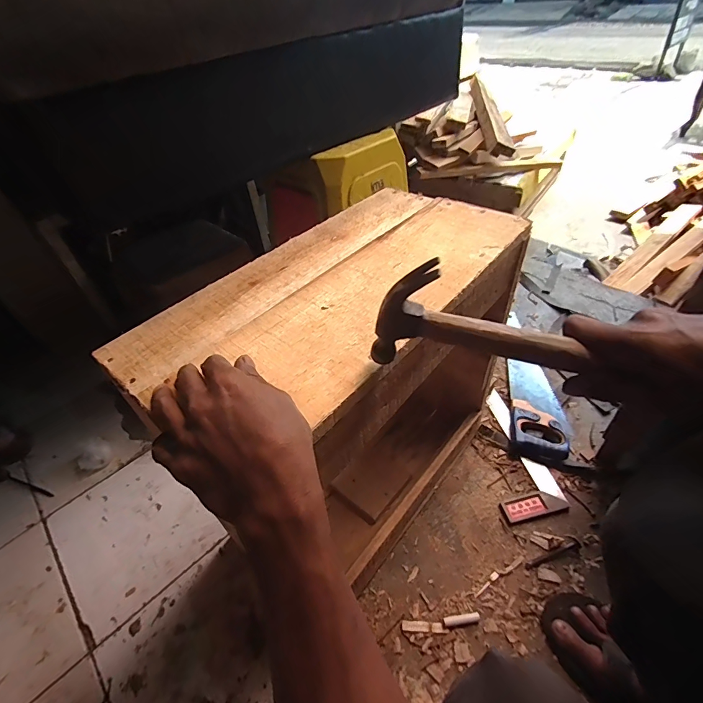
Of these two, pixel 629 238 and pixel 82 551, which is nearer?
pixel 82 551

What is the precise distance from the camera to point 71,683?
569 millimetres

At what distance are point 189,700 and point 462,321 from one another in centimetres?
65.9

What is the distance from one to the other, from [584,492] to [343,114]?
901mm

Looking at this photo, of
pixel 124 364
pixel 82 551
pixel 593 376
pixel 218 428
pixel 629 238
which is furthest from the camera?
pixel 629 238

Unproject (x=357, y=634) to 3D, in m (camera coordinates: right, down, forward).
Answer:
(0.004, 0.174, 0.235)

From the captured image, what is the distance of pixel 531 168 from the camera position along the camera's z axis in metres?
1.53

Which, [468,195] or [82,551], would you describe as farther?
[468,195]

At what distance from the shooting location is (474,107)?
1591mm

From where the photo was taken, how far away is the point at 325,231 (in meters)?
0.53

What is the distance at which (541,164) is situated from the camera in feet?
5.04

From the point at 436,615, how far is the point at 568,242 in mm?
1546

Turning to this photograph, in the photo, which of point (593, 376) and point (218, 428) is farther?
point (593, 376)

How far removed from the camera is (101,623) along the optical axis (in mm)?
621

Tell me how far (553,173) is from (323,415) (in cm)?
197.1

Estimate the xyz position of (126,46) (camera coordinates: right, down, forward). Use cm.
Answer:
(-31.1, -42.0, 52.8)

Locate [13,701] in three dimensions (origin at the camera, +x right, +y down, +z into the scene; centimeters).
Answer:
(-48.8, 50.6, 55.2)

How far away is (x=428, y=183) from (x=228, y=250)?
976 millimetres

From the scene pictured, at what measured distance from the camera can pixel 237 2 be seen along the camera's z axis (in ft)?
1.92

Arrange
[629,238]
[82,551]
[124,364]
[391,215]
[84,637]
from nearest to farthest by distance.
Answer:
[124,364], [391,215], [84,637], [82,551], [629,238]

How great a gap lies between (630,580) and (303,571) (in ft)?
0.94

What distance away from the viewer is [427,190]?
5.269 feet

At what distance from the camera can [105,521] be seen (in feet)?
2.42
